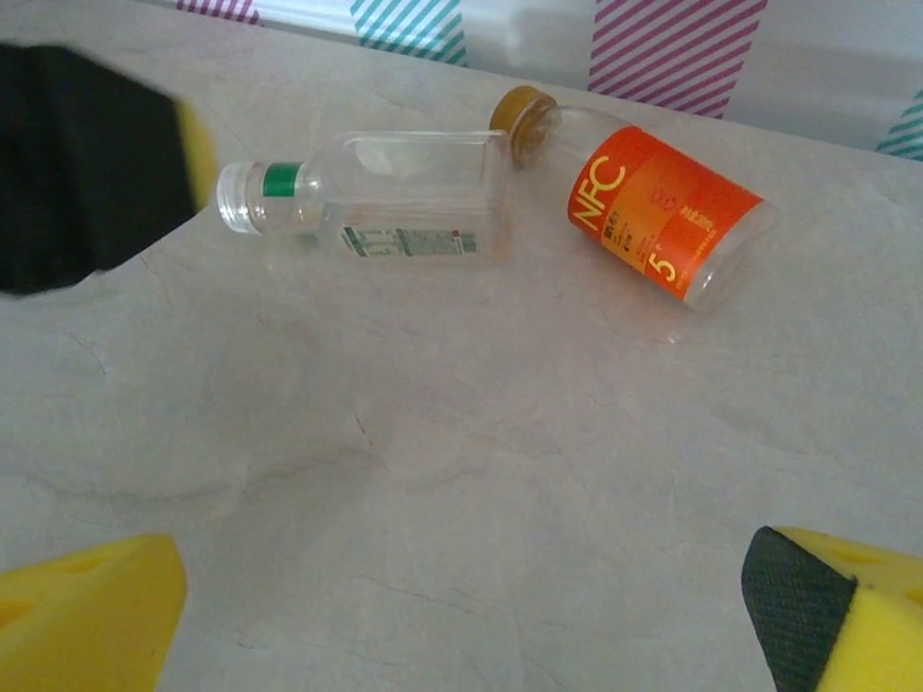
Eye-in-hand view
**Question:** Give me the fingertip distance to the orange-labelled bottle.
a) 21.5 centimetres
b) 55.1 centimetres
c) 34.4 centimetres
**Answer:** a)

